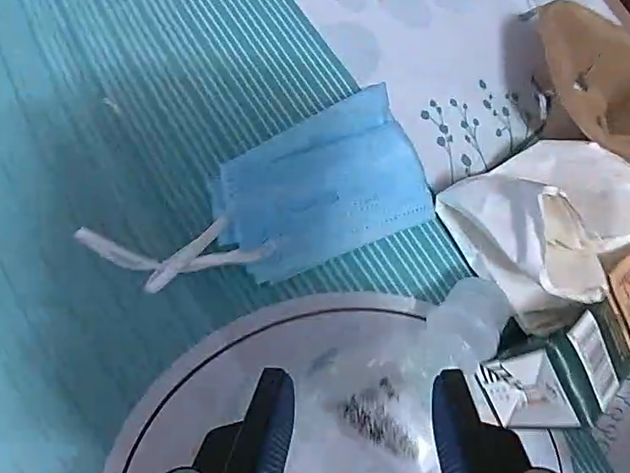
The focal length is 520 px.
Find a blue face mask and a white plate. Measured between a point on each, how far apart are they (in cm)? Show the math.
Blue face mask: pixel (327, 185), depth ~ 21.4 cm
White plate: pixel (175, 415), depth ~ 17.5 cm
Difference in the image plane ~ 10.3 cm
Depth difference = 21.4 - 17.5 = 3.9 cm
Distance = sqrt(difference in the image plane**2 + depth difference**2) = sqrt(10.3**2 + 3.9**2) = 11.0 cm
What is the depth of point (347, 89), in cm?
24.2
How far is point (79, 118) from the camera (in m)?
0.188
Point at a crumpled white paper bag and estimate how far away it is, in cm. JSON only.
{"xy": [546, 212], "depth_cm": 22.6}
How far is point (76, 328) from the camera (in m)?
0.169
